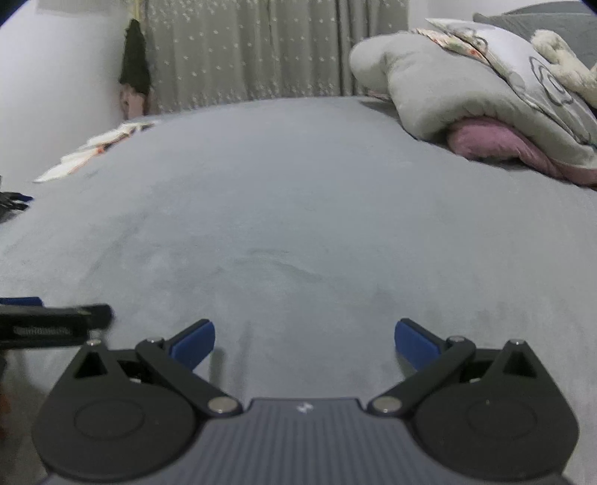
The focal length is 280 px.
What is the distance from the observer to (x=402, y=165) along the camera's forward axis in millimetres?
402

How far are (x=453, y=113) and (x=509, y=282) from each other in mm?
421

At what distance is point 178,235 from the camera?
269 mm

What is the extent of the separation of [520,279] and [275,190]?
0.951 ft

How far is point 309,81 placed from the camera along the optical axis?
6.603 feet

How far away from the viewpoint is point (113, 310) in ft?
0.613

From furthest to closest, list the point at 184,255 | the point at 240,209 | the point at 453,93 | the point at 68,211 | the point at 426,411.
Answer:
the point at 453,93 > the point at 68,211 > the point at 240,209 > the point at 184,255 > the point at 426,411

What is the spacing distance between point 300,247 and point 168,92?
8.680 feet

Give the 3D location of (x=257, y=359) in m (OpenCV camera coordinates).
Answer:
(-0.028, 0.061, 0.155)

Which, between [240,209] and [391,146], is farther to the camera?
[391,146]

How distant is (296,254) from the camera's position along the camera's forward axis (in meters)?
0.234

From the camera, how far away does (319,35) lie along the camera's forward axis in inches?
69.31

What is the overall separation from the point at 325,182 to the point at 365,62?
75.0cm

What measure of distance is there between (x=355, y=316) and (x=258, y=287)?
7.5 centimetres

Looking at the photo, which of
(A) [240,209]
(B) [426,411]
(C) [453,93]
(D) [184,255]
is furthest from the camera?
(C) [453,93]

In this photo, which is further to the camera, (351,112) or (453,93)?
(351,112)

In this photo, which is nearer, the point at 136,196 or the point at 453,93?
the point at 136,196

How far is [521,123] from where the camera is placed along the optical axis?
0.371m

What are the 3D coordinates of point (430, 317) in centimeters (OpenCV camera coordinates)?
(8.6, 4.1, 17.1)

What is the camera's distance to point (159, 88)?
1972mm

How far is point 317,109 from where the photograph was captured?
0.888 metres

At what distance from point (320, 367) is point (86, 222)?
1.283 feet

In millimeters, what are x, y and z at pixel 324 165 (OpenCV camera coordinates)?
(30, -138, 404)
